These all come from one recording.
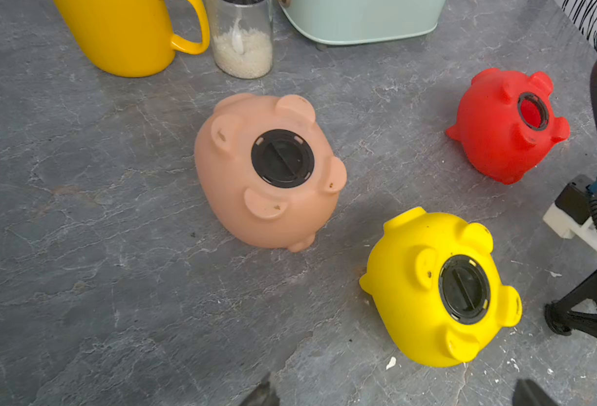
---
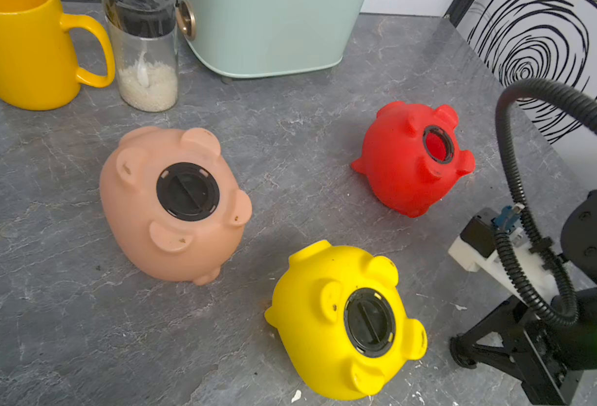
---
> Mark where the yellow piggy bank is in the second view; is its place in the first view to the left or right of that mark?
Right
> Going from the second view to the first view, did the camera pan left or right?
Left
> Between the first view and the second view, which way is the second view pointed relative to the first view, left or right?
Right
